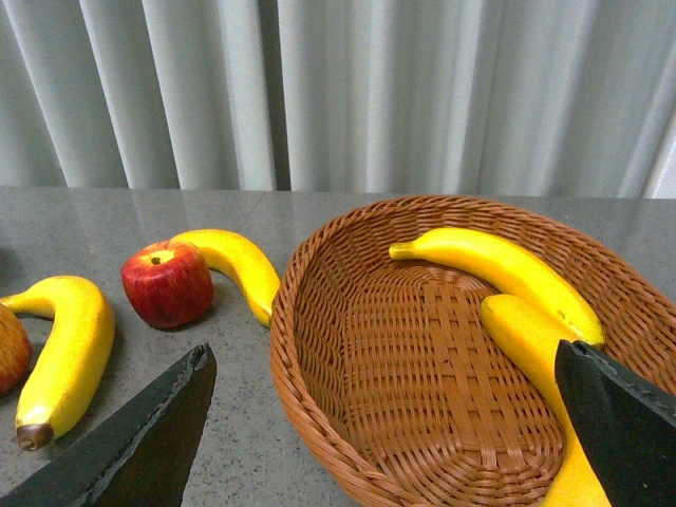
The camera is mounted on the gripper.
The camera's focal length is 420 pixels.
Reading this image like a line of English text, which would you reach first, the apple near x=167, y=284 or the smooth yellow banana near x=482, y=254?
the apple
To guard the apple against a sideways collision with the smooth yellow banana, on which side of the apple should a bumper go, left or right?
right
